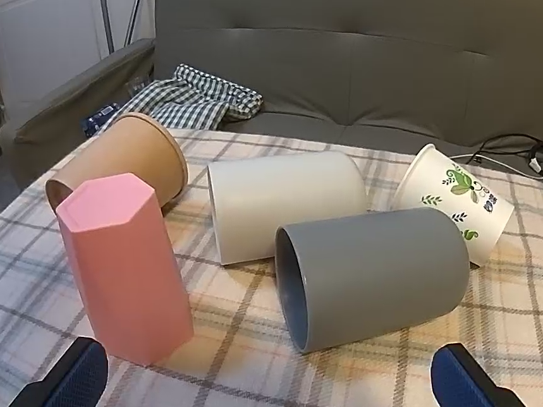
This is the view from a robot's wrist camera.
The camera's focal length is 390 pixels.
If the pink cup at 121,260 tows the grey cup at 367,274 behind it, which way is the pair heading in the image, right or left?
left

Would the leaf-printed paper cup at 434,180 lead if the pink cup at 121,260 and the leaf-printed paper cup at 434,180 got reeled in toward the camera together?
no

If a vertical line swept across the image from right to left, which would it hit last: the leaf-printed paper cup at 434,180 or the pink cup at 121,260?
the pink cup

